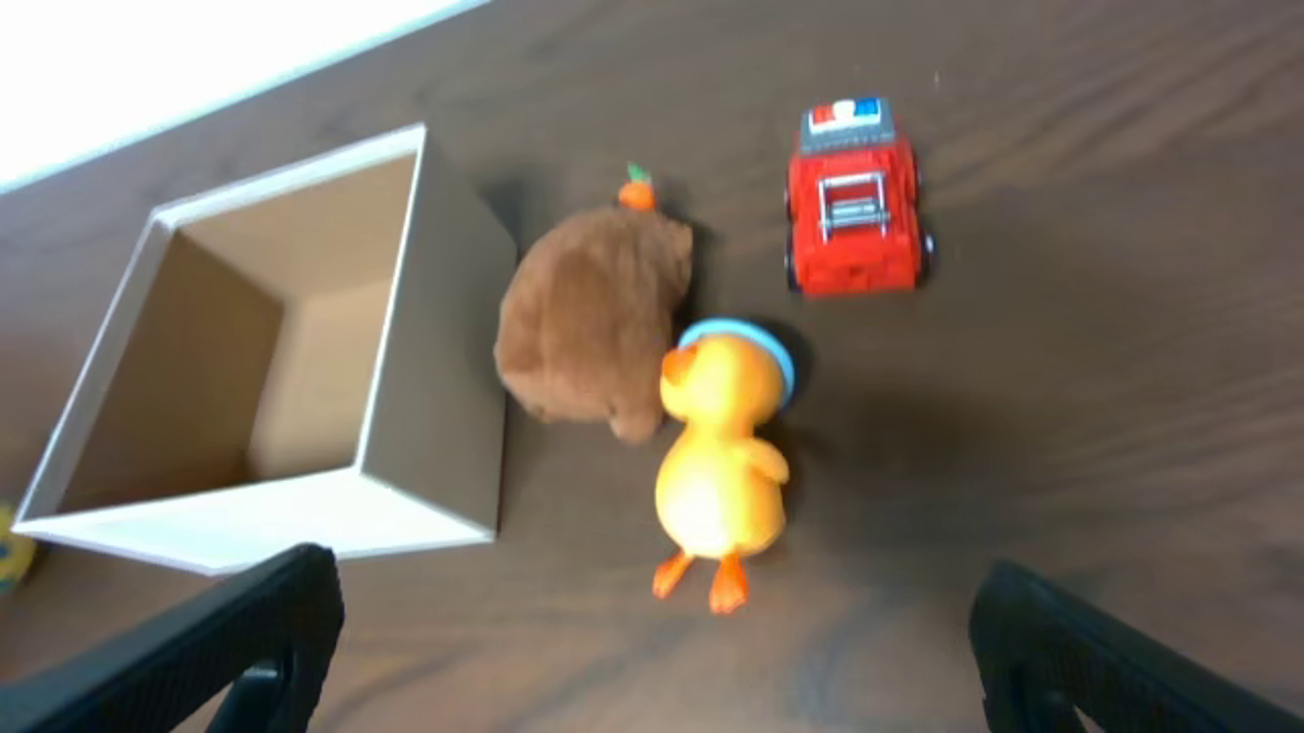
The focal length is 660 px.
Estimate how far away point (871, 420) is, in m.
0.295
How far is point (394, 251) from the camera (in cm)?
40.5
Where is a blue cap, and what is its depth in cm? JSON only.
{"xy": [718, 326], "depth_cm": 28.8}
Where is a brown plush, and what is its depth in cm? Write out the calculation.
Location: (600, 284)
Opposite edges: (570, 419), (613, 207)
Span in pixels = √((613 - 570)² + (419 - 207)²) = 216 px
Physical span ≈ 9.9 cm
Distance from the camera = focal length · physical span / span in pixels = 660 · 9.9 / 216 = 30.2 cm
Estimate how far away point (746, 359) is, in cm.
27.6
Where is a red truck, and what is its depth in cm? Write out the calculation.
Location: (858, 241)
Opposite edges: (845, 100), (863, 292)
Span in pixels = √((863 - 845)² + (292 - 100)²) = 193 px
Physical span ≈ 8.5 cm
Distance from the camera = focal length · physical span / span in pixels = 660 · 8.5 / 193 = 29.1 cm
